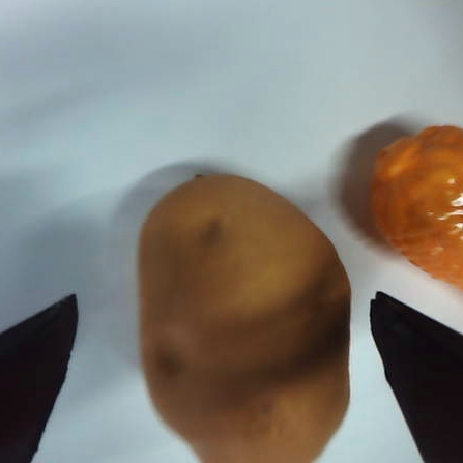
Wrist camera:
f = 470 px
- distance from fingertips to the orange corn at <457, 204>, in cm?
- 8 cm away.
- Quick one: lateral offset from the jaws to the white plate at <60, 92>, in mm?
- 63 mm left, roughly.
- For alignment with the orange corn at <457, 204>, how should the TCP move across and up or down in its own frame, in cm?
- It's 7 cm right and 2 cm up in the gripper's frame.
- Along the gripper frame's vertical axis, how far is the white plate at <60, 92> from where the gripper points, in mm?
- For the arm to point straight at the white plate at <60, 92>, its up/down shift in the gripper's frame is 52 mm up.
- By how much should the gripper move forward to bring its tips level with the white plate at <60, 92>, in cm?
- About 7 cm along the axis.
